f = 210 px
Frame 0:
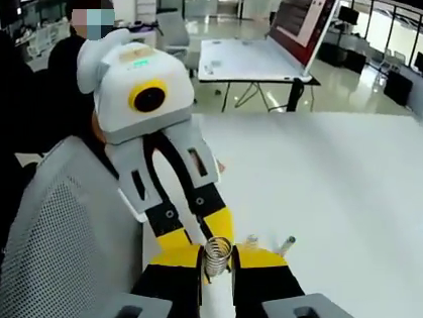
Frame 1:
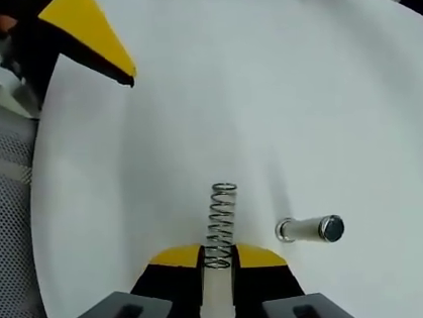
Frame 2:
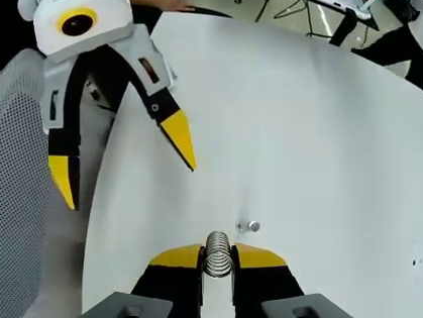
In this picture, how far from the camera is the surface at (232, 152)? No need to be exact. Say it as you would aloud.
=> twenty-nine centimetres
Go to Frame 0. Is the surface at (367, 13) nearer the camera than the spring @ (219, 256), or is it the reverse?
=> the spring @ (219, 256)
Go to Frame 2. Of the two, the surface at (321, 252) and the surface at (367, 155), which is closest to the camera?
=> the surface at (321, 252)
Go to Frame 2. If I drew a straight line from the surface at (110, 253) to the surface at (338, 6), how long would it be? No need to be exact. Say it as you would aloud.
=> forty-nine centimetres
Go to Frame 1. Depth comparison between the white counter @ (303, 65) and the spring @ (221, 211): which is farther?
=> the white counter
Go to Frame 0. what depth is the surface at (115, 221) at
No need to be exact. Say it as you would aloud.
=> twenty-eight centimetres
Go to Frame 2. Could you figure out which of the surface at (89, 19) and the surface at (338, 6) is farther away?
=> the surface at (338, 6)
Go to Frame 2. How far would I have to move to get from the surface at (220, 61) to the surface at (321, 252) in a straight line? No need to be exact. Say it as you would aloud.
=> thirty-four centimetres
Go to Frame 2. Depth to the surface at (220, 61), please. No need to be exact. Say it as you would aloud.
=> thirty-four centimetres
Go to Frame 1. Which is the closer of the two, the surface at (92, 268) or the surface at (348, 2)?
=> the surface at (92, 268)
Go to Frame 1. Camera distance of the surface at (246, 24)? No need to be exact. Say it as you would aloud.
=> twenty centimetres
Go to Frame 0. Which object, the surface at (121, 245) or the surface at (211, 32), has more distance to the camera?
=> the surface at (211, 32)
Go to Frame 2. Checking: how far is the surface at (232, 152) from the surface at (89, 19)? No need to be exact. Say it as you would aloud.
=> twenty-three centimetres
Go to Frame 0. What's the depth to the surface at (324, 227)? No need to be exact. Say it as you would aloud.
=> thirty-two centimetres
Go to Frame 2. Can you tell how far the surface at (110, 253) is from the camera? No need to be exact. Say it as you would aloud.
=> twenty-three centimetres
